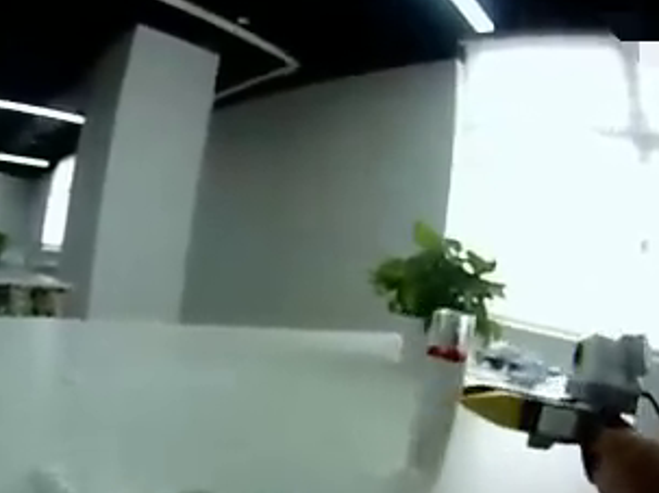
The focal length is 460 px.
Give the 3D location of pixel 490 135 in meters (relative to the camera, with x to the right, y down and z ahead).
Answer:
(0.994, -0.698, 2.655)

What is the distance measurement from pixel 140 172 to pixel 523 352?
2.661 meters

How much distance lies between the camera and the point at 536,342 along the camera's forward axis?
2.248 m

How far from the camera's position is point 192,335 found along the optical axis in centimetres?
103.2

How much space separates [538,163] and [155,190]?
2.525 metres

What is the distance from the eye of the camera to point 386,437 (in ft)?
1.731

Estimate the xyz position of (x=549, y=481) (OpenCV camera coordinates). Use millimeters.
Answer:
(276, 256, 452)

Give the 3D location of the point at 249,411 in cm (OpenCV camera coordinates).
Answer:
(-9.7, 20.3, 53.7)

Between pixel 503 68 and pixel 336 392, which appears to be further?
pixel 503 68

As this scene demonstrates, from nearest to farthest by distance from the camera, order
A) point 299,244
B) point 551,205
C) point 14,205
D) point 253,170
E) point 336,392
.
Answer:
point 336,392, point 551,205, point 299,244, point 253,170, point 14,205

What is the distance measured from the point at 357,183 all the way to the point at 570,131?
1.483 meters

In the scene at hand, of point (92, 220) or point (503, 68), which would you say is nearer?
point (503, 68)

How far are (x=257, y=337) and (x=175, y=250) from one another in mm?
2338

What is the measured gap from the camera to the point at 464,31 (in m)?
2.802

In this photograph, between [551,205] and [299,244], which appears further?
[299,244]

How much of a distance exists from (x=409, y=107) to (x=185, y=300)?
8.596ft

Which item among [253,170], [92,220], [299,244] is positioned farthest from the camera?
[253,170]

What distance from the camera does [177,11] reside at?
2.913 meters

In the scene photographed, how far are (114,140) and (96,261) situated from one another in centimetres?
85.5

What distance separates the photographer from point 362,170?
124.56 inches

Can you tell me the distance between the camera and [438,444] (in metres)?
0.416

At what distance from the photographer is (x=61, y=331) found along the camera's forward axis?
2.589 ft

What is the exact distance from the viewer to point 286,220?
3.511 meters
